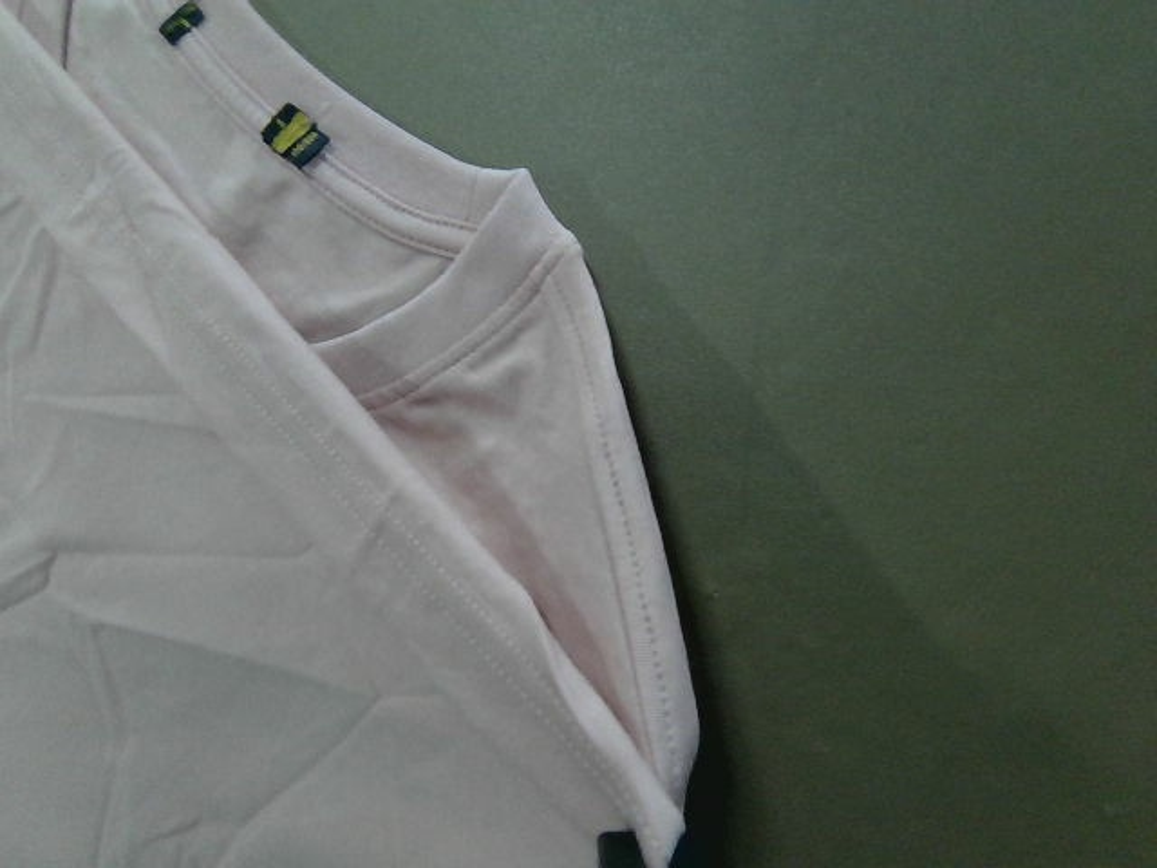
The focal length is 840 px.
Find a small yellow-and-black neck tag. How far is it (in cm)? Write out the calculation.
Location: (291, 134)
Edges: (278, 152), (311, 119)
Span in the image = sqrt((311 - 278)**2 + (152 - 119)**2) = 47 px
True span ~ 1.2 cm
Depth = focal length * true span / span in the image = 840 * 1.2 / 47 = 21.4 cm
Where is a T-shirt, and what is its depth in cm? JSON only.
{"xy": [338, 604], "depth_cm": 20.9}
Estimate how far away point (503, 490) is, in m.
0.198
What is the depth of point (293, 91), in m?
0.221
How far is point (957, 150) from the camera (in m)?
0.182
